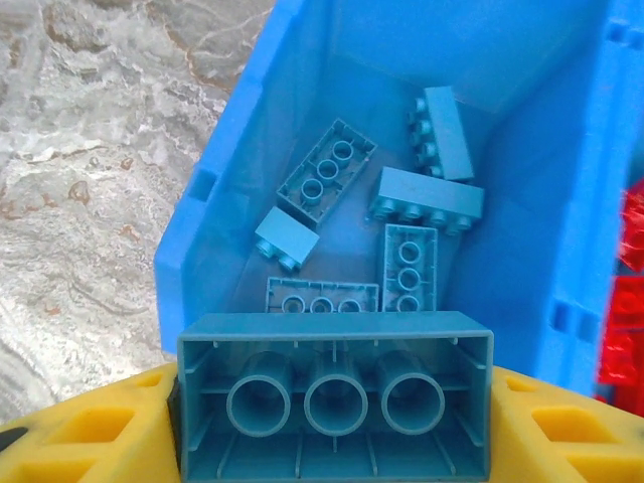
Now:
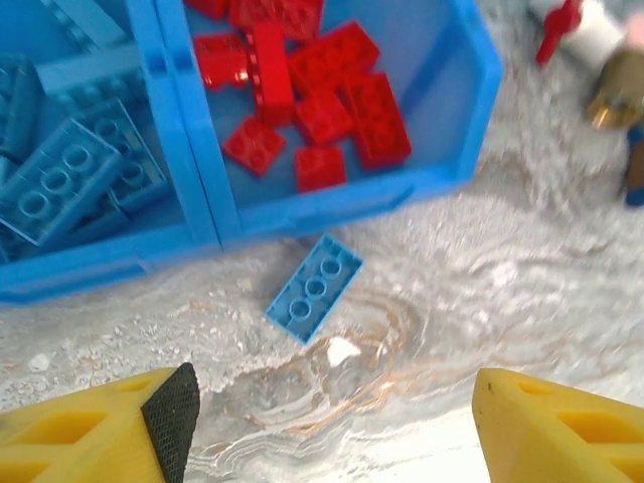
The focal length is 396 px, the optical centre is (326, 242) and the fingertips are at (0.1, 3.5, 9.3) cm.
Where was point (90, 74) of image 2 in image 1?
[423, 200]
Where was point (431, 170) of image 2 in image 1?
out of view
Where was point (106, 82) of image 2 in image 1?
[430, 210]
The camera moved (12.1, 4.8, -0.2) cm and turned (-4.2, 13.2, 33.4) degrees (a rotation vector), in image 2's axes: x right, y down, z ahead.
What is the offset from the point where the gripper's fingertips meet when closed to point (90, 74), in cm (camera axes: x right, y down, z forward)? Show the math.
Same point in image 1: (423, 200)
Lens distortion: small
Corrected for the turn = (423, 200) rotated by (4.2, -13.2, -33.4) degrees = (289, 152)
Shift in x = 289 - 90 = 199 px
Pixels from centre = 289 - 326 = -37 px
Depth = (focal length · move right - pixels from centre · move ahead) / shift = (396 · 12.1 - (-37) · (-0.2)) / 199 = (4791.6 - 7.4) / 199 = 4784.2 / 199 = 24.0 cm
Right of the camera ≈ -14.6 cm
Down from the camera ≈ -10.3 cm
Offset = (right, down, depth) - fingertips = (-14.6, -10.3, 24.0) - (0.1, 3.5, 9.3) = (-14.7, -13.8, 14.7) cm
Between the fingers? no
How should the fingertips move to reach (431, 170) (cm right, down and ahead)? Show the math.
Same point in image 1: out of view, so can't triangulate
Depth by eye ≈ 23.3 cm
Right of the camera = (x - centre x) · depth / focal length = (431 - 326) · 23.3 / 396 = 6.2 cm
Down from the camera = (y - centre y) · depth / focal length = (170 - 242) · 23.3 / 396 = -4.2 cm
Offset = (right, down, depth) - fingertips = (6.2, -4.2, 23.3) - (0.1, 3.5, 9.3) = (6.1, -7.7, 14.0) cm
Between the fingers? no
